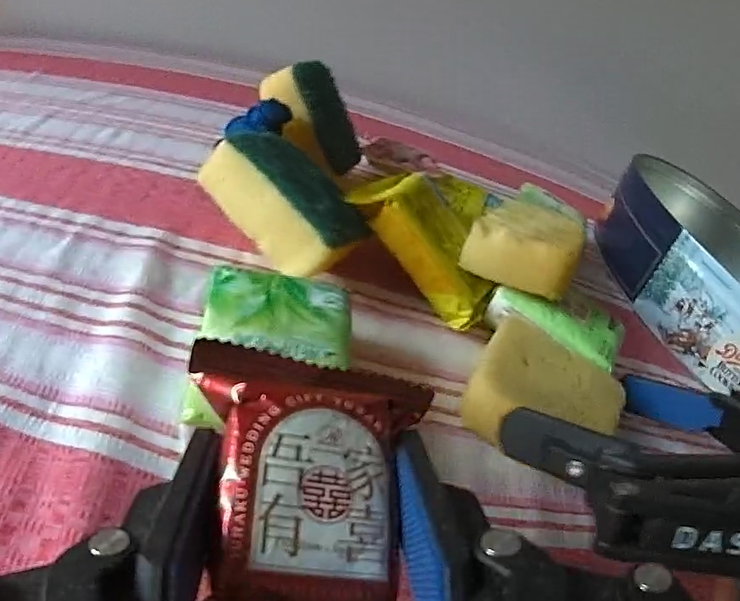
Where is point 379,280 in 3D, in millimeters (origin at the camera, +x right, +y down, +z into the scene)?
(5, -9, 252)

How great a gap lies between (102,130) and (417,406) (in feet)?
0.909

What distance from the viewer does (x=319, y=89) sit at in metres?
0.264

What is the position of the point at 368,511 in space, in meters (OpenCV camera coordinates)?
(0.000, 0.042, 0.099)

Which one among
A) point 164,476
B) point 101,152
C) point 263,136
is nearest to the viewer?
point 164,476

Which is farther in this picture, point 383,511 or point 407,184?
point 407,184

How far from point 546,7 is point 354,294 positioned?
0.368 metres

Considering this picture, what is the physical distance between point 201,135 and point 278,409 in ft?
0.850

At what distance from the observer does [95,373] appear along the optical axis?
0.166 m

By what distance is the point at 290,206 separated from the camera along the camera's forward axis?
0.671 feet

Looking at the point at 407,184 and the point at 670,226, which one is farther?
the point at 670,226

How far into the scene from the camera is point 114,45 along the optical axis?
40.8cm

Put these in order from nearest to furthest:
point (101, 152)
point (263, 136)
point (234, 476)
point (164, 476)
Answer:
point (234, 476) → point (164, 476) → point (263, 136) → point (101, 152)

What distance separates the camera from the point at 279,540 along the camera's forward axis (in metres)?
0.092

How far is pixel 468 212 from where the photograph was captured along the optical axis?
29.8cm

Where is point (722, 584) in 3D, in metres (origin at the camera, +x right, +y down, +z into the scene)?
(0.156, 0.118, 0.163)

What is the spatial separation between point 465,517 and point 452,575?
1.7cm

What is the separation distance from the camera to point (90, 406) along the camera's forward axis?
156mm

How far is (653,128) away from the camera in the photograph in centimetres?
48.4

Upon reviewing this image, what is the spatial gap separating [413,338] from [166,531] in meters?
0.164

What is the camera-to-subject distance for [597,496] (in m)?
0.159

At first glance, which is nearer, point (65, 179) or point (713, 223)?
point (65, 179)

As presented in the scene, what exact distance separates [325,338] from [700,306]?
248 millimetres
